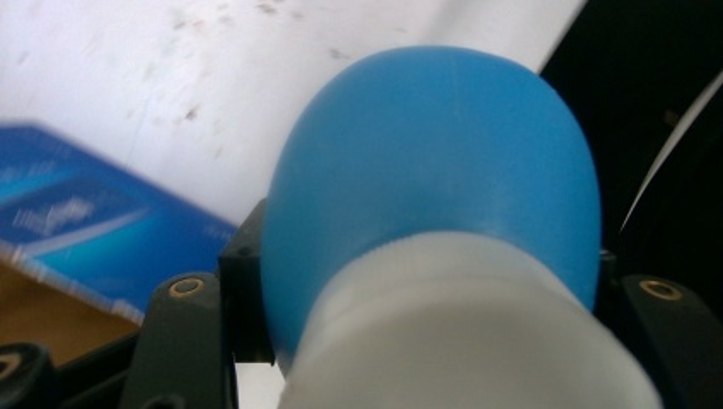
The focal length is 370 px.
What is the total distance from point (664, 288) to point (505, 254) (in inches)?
1.89

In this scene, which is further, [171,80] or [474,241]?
[171,80]

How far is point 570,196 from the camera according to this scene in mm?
81

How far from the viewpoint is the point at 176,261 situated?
0.274 meters

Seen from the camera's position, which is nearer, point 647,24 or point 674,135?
point 647,24

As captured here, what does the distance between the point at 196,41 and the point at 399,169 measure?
0.320 m

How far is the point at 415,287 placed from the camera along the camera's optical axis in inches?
2.23

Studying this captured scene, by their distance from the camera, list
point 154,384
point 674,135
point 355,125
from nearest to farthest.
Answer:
point 154,384 → point 355,125 → point 674,135

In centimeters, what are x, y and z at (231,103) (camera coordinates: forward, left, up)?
(33.7, 11.9, 9.3)

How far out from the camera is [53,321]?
0.937ft

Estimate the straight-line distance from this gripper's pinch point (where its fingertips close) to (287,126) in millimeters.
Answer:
254

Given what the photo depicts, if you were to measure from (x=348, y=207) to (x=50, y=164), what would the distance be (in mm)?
334

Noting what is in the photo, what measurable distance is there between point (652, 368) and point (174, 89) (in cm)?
37.4

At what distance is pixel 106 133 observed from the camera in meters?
0.348

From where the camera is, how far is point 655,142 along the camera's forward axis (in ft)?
1.283

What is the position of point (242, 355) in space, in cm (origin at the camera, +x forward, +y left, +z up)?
(9.4, 3.0, -3.8)

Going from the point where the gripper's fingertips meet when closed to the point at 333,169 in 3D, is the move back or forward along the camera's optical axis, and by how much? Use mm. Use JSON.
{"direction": "back", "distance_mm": 32}

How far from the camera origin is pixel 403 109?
8.1 centimetres

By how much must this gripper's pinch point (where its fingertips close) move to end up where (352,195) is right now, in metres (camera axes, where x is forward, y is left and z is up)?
(-0.035, 0.012, 0.009)

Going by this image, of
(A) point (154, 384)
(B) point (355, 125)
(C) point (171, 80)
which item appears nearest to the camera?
(A) point (154, 384)

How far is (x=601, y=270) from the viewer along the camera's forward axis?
3.49 inches

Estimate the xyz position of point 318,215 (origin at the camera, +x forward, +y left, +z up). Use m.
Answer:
(0.081, 0.010, -0.002)

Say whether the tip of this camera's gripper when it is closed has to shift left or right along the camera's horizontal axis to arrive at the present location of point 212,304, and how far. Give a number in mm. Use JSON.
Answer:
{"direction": "left", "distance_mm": 42}

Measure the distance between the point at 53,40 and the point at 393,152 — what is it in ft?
1.303

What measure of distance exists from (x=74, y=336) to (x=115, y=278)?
103 millimetres

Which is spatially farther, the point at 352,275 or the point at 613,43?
the point at 613,43

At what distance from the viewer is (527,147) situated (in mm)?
79
